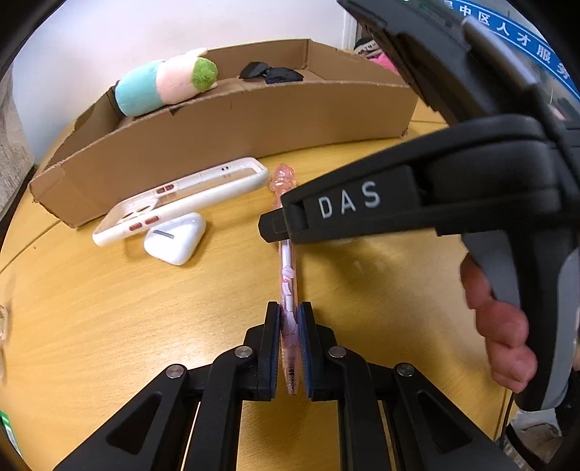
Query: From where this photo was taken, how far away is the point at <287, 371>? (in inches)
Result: 4.0
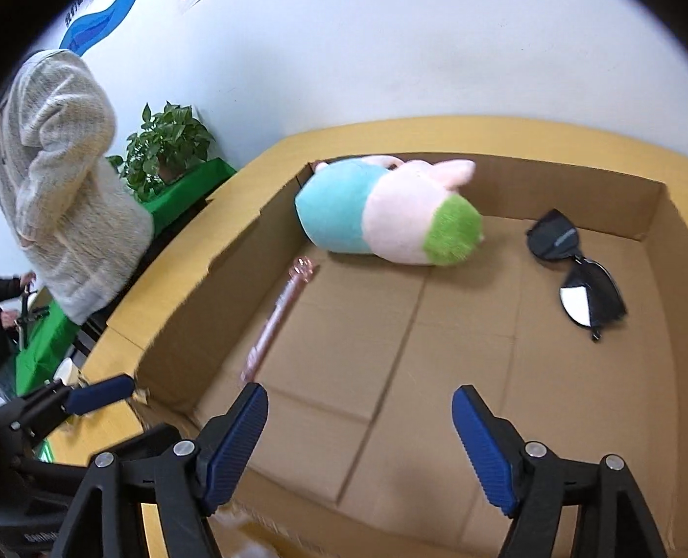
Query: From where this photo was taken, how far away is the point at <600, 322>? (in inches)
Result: 7.4
